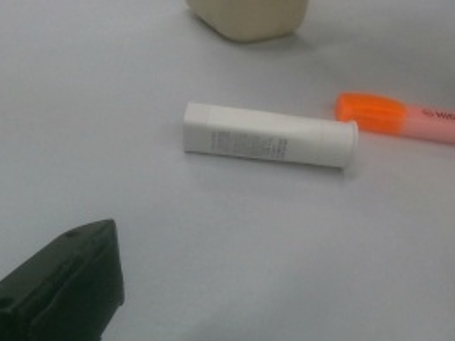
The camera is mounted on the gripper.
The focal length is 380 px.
the white tube seen at x=234, y=132 grip opening (cm) = 2.2
length estimate for the white tube seen at x=234, y=132 (cm) = 8.6
depth at the white tube seen at x=234, y=132 (cm) = 19.2
